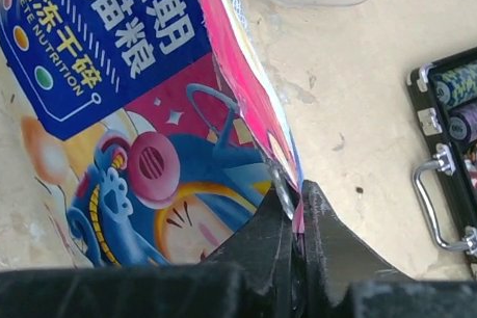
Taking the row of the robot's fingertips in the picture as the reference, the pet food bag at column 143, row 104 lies above it.
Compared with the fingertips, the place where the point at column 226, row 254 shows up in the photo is lower.
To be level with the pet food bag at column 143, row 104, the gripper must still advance 4.7 centimeters.
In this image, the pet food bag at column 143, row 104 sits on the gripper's left.
